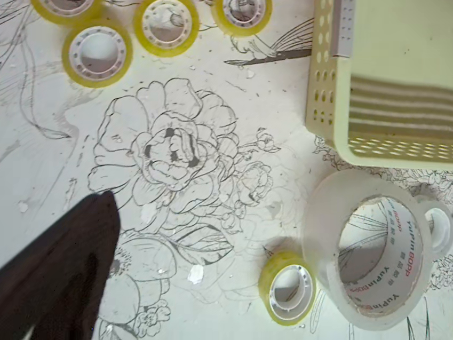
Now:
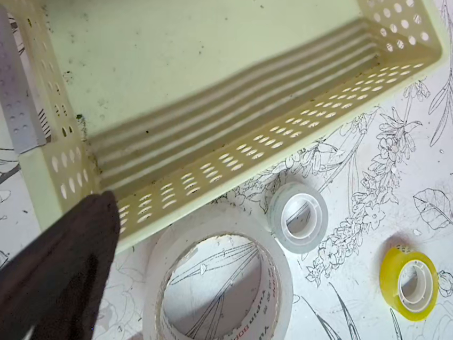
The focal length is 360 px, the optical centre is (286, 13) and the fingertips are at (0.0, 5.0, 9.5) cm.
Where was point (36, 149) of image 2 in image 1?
[347, 58]
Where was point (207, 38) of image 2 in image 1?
[413, 45]
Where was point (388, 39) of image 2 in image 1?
out of view
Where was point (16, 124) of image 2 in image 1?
[344, 34]
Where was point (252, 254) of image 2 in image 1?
[382, 234]
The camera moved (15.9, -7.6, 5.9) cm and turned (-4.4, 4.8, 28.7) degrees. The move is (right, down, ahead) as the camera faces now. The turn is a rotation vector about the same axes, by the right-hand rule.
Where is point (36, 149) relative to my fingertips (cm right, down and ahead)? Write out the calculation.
Match in image 1: (347, 58)
Lens distortion: small
With the camera's turn undone = (347, 58) rotated by (4.4, -4.8, -28.7) degrees = (324, 4)
Parallax in x = 324 − 36 = 288 px
Pixels from centre = 324 − 286 = 38 px
Depth = (focal length × move right − pixels from centre × move ahead) ÷ parallax = (360 × 15.9 − 38 × 5.9) ÷ 288 = (5724 − 224.2) ÷ 288 = 5499.8 ÷ 288 = 19.1 cm
Right of the camera ≈ -13.3 cm
Down from the camera ≈ 6.8 cm
Offset = (right, down, depth) − fingertips = (-13.3, 6.8, 19.1) − (0.0, 5.0, 9.5) = (-13.3, 1.8, 9.6) cm
Between the fingers? no
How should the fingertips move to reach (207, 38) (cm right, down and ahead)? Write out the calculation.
Match in image 1: (413, 45)
Lens distortion: small
With the camera's turn undone = (413, 45) rotated by (4.4, -4.8, -28.7) degrees = (374, -38)
Parallax in x = 374 − 207 = 167 px
Pixels from centre = 374 − 286 = 88 px
Depth = (focal length × move right − pixels from centre × move ahead) ÷ parallax = (360 × 15.9 − 88 × 5.9) ÷ 167 = (5724 − 519.2) ÷ 167 = 5204.8 ÷ 167 = 31.2 cm
Right of the camera ≈ -6.8 cm
Down from the camera ≈ 2.0 cm
Offset = (right, down, depth) − fingertips = (-6.8, 2.0, 31.2) − (0.0, 5.0, 9.5) = (-6.8, -3.0, 21.7) cm
Between the fingers? no
